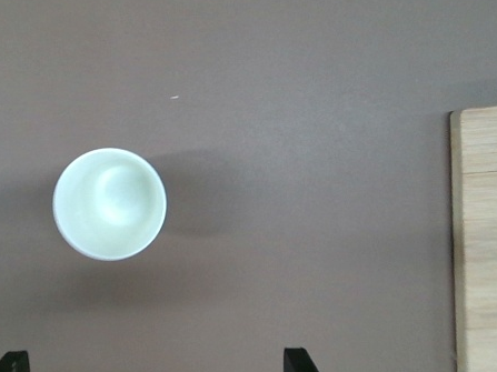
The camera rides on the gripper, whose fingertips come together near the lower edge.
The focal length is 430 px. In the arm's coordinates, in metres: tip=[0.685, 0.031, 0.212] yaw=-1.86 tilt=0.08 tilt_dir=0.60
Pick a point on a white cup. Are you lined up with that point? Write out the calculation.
White cup: pixel (109, 193)
Going straight down, the gripper lands at: (184, 252)
Error right in the picture ≈ -0.063 m
Error up in the picture ≈ 0.052 m
Picture right, in the arm's axes = (cos(yaw), sin(yaw)) = (cos(-1.86), sin(-1.86)) = (-0.285, -0.958)
Picture up, in the arm's axes = (-sin(yaw), cos(yaw)) = (0.958, -0.285)
Move = error right * picture right + error up * picture up = -0.063 * (-0.285, -0.958) + 0.052 * (0.958, -0.285) = (0.068, 0.046) m
New position = tip + move = (0.685, 0.031) + (0.068, 0.046) = (0.753, 0.077) m
Length of the move = sqrt(0.068^2 + 0.046^2) = 0.082 m
Lined up (within 0.02 m)? 0.082 >= 0.02, so no
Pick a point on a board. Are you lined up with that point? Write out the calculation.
Board: pixel (495, 140)
Going straight down, the gripper lands at: (184, 252)
Error right in the picture ≈ 0.253 m
Error up in the picture ≈ 0.094 m
Picture right, in the arm's axes = (cos(yaw), sin(yaw)) = (cos(-1.86), sin(-1.86)) = (-0.285, -0.958)
Picture up, in the arm's axes = (-sin(yaw), cos(yaw)) = (0.958, -0.285)
Move = error right * picture right + error up * picture up = 0.253 * (-0.285, -0.958) + 0.094 * (0.958, -0.285) = (0.018, -0.269) m
New position = tip + move = (0.685, 0.031) + (0.018, -0.269) = (0.703, -0.238) m
Length of the move = sqrt(0.018^2 + (-0.269)^2) = 0.270 m
Lined up (within 0.02 m)? 0.270 >= 0.02, so no
